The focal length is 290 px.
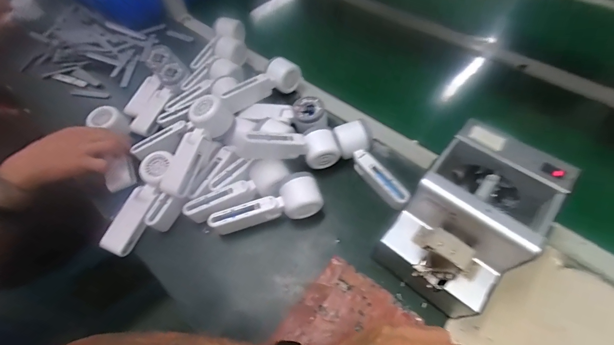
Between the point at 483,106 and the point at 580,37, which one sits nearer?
the point at 580,37

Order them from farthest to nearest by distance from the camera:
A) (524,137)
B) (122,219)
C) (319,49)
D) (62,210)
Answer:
(524,137)
(319,49)
(62,210)
(122,219)

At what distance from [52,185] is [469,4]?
1.442m

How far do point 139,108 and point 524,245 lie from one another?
24.66 inches

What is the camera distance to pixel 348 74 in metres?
1.062

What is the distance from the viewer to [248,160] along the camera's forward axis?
18.10 inches

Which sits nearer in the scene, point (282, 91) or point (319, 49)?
point (282, 91)

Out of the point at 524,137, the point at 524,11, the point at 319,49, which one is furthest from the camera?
the point at 524,137

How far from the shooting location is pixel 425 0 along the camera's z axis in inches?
46.08

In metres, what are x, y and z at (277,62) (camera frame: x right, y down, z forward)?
(-0.057, -0.210, 0.551)

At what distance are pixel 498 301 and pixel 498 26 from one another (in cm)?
120.1

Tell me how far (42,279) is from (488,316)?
90.7cm

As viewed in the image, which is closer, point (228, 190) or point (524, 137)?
point (228, 190)

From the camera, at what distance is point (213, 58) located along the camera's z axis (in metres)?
0.599

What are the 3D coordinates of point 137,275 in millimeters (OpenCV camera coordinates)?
(-510, 311, 865)

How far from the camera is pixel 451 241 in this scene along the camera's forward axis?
317 millimetres

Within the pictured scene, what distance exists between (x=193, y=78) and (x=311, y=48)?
53.4cm

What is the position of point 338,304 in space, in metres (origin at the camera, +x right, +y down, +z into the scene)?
(0.039, 0.162, 0.351)

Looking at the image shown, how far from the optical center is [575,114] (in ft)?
3.666

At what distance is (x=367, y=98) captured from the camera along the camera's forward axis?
1142 millimetres

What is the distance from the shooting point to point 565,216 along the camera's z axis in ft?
3.831

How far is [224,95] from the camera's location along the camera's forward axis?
19.32 inches

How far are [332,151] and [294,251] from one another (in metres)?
0.167
